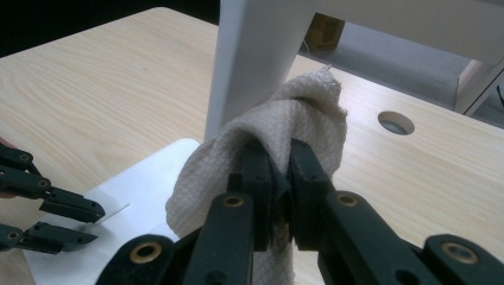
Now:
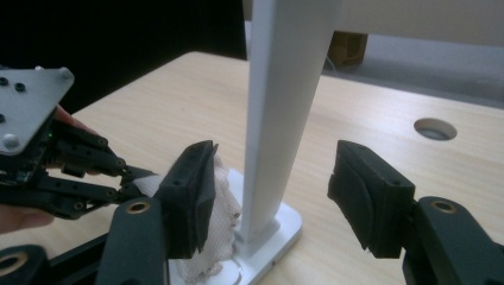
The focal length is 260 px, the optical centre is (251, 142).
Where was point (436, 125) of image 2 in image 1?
[397, 119]
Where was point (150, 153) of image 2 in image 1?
[101, 113]
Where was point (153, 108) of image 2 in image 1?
[110, 63]
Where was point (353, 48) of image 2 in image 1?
[329, 33]
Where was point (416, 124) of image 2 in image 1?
[380, 115]
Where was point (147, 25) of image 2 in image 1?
out of view
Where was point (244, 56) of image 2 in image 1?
[219, 23]
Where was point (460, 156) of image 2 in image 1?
[414, 151]
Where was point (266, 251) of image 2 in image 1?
hidden
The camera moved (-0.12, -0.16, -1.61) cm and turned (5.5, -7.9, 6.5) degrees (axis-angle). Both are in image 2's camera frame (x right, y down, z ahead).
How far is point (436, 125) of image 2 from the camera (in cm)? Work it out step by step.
Same point in image 1: (397, 119)
Lens distortion: small
Corrected for the turn = (397, 119) rotated by (-5.5, 7.9, -6.5) degrees = (445, 123)
Shift in x = 445 - 436 = 9 px, too small to triangulate
Depth ≈ 36.4 cm
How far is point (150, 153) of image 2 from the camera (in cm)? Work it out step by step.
Same point in image 1: (101, 113)
Lens distortion: small
Corrected for the turn = (101, 113) rotated by (-5.5, 7.9, -6.5) degrees = (145, 153)
Shift in x = 145 - 150 = -5 px, too small to triangulate
Depth ≈ 36.9 cm
